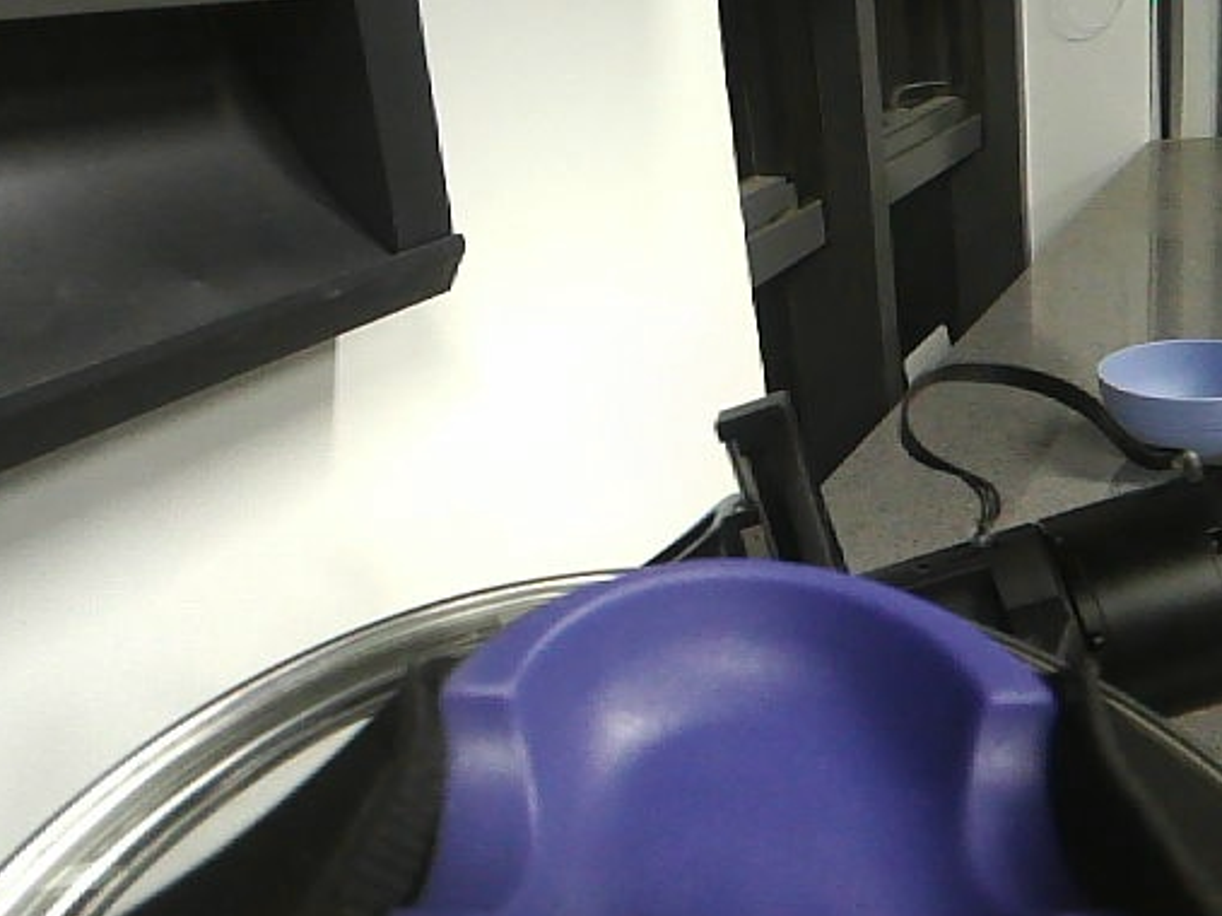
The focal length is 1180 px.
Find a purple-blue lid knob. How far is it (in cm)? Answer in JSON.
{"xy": [745, 811], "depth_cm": 9.7}
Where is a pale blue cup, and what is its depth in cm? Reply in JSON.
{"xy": [1206, 406], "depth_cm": 89.8}
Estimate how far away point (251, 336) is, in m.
0.402
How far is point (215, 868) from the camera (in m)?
0.069
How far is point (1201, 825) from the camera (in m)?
0.078
